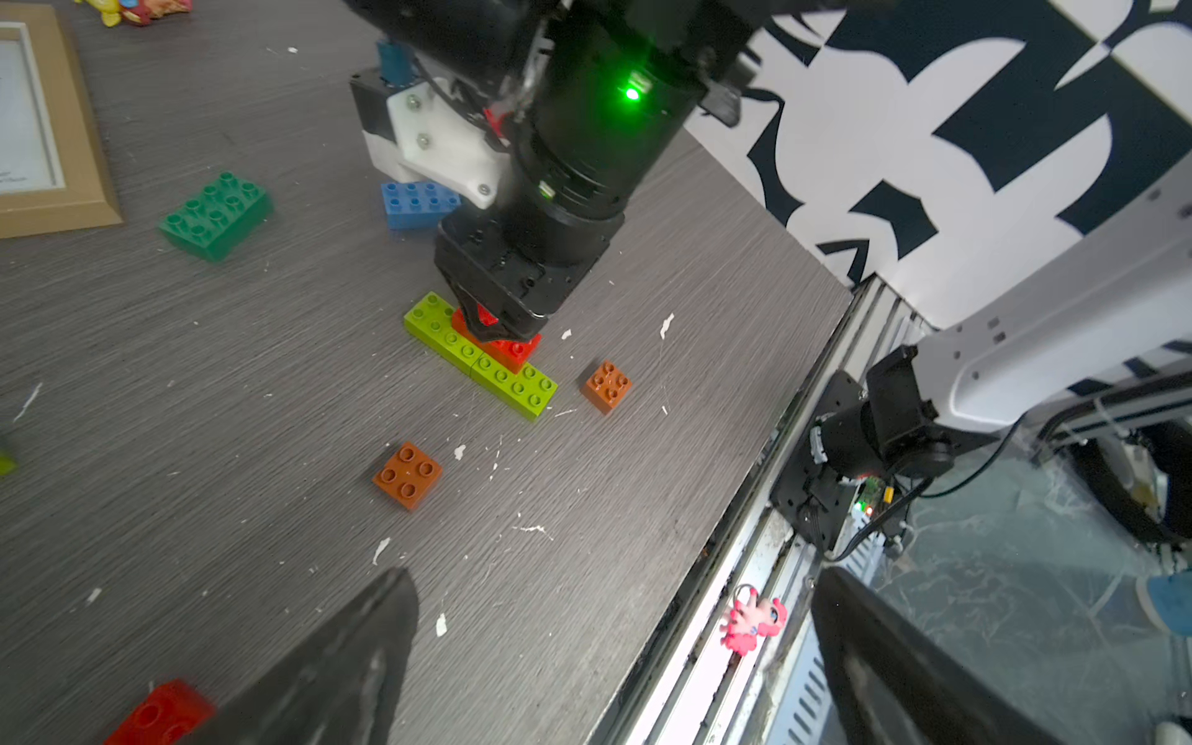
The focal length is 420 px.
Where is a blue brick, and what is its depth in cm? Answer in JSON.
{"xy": [419, 203], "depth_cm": 37.0}
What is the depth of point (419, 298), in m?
0.358
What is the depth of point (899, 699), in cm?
6.5
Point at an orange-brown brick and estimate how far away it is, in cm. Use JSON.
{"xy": [411, 472], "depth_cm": 28.3}
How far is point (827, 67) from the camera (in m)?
0.533
